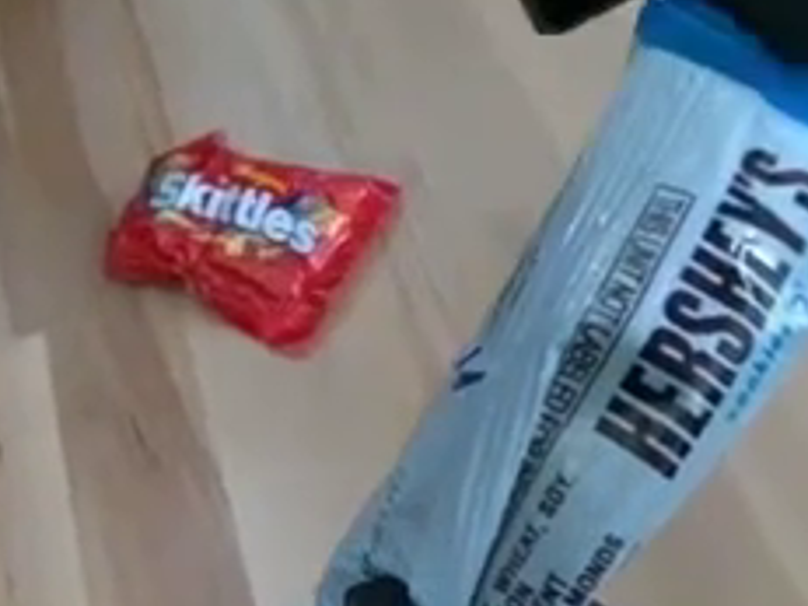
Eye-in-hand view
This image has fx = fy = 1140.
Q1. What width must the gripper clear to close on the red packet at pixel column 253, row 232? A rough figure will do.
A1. ~54 millimeters.

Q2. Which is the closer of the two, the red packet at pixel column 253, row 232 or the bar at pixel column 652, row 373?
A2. The bar.

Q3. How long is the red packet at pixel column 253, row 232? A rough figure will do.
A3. ~76 millimeters.

